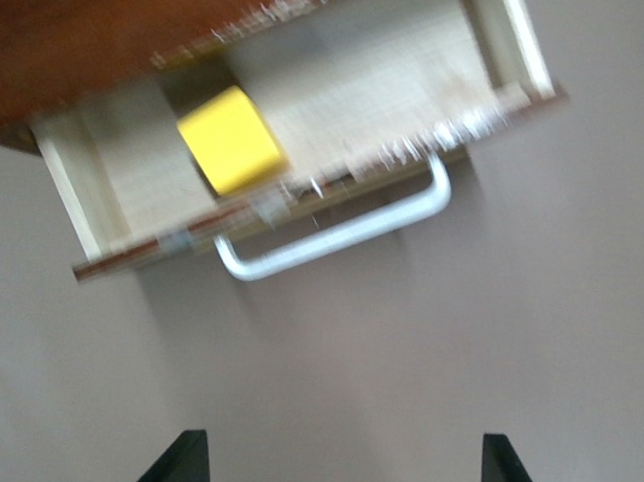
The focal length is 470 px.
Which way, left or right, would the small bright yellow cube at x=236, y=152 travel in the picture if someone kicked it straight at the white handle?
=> right
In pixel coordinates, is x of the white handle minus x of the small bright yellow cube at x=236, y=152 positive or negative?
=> positive
